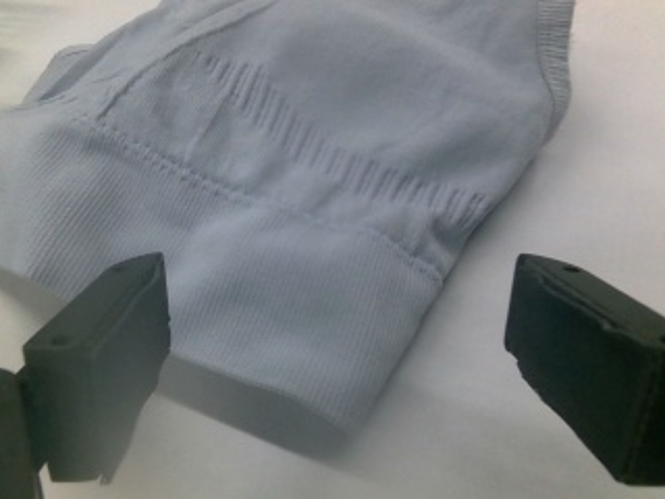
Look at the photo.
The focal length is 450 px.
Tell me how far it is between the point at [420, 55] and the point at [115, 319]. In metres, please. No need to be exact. Roughly 0.14m in a straight line.
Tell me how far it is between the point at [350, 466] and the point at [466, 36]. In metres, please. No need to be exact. Roughly 0.15m in a straight line.
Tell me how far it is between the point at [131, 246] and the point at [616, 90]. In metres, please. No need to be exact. Roughly 0.22m in a straight line.
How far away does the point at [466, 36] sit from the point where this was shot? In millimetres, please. Depth: 167mm.
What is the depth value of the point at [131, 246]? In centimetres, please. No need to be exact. It's 13cm away.
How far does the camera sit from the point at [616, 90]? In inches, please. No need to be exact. Depth: 9in.
